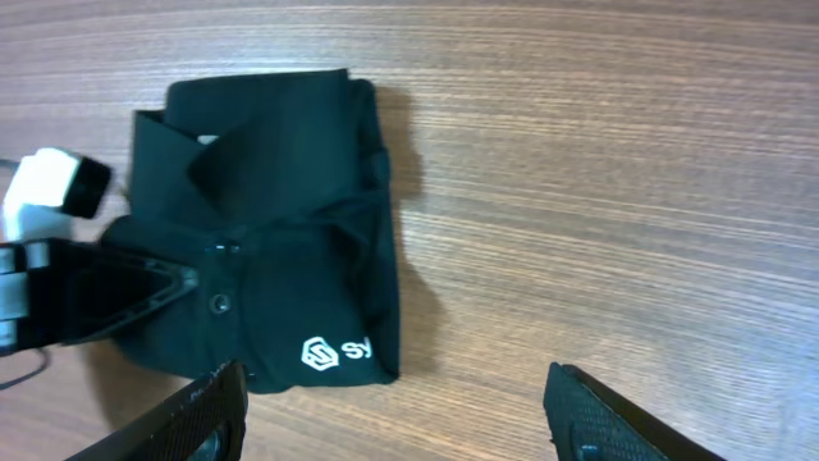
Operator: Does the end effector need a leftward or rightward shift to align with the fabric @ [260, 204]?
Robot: left
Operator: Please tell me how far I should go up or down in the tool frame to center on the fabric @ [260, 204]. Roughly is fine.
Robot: down by 2cm
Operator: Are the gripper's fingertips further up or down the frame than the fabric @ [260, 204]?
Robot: down
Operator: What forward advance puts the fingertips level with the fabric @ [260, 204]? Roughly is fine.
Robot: 17cm
